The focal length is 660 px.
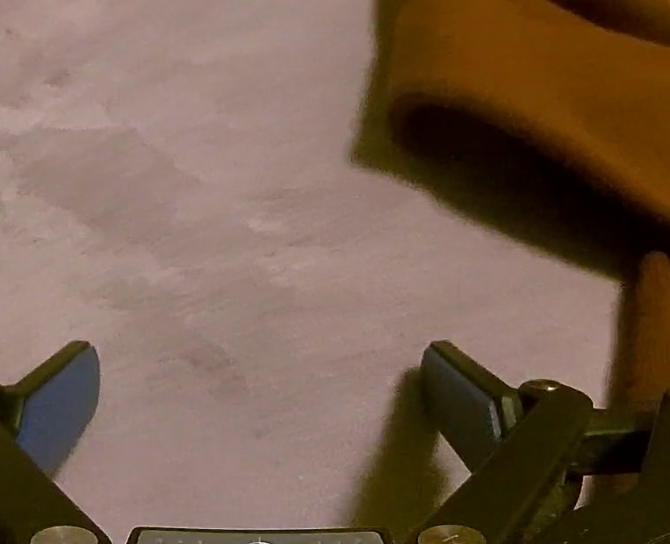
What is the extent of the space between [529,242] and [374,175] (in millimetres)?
55

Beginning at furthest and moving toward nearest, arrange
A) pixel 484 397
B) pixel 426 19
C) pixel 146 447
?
1. pixel 426 19
2. pixel 146 447
3. pixel 484 397

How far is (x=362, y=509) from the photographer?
14.8cm

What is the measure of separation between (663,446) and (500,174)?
14.8 cm

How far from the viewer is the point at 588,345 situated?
183mm

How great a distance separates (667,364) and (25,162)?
205mm

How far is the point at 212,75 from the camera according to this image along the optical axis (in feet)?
0.76

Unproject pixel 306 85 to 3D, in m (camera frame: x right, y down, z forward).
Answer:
(-0.010, -0.069, 0.236)

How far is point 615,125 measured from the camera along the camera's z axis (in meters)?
0.21

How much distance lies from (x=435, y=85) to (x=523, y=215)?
0.05m

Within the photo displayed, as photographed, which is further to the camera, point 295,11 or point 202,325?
point 295,11

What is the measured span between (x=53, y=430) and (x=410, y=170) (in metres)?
0.14

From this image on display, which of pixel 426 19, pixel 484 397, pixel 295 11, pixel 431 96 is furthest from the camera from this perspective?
pixel 295 11

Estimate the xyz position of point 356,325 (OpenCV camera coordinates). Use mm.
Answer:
(6, 15, 177)

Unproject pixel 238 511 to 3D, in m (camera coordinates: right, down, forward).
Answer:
(-0.021, 0.057, 0.145)

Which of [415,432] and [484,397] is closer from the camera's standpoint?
[484,397]

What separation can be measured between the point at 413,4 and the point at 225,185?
0.10 m

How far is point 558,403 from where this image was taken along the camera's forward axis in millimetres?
101

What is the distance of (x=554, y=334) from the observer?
0.18 metres

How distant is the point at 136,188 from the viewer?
0.635ft

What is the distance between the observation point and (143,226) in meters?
0.19

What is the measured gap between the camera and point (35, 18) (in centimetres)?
23.8

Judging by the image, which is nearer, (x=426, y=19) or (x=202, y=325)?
(x=202, y=325)
